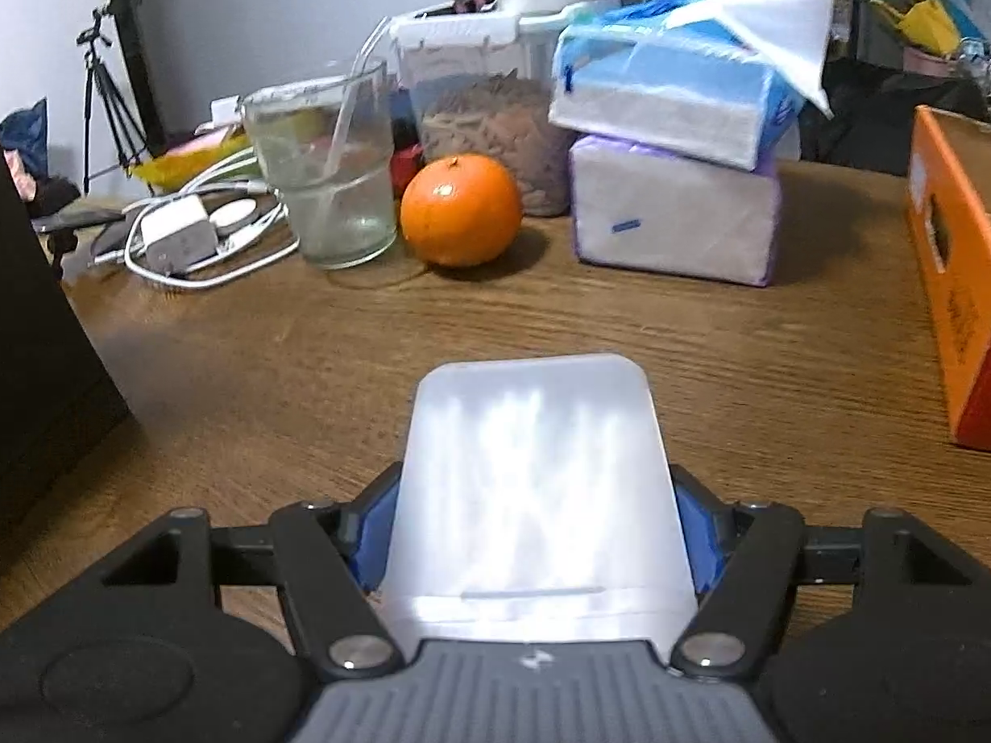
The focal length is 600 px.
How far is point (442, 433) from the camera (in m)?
0.135
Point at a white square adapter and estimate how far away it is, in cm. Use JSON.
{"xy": [177, 232], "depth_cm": 34.2}
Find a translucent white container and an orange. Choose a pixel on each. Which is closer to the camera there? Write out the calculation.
Translucent white container: pixel (535, 516), depth ≈ 11.7 cm
Orange: pixel (459, 213), depth ≈ 29.3 cm
Depths: 11.7 < 29.3
Answer: translucent white container
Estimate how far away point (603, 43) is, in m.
0.247
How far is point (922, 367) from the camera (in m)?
0.227
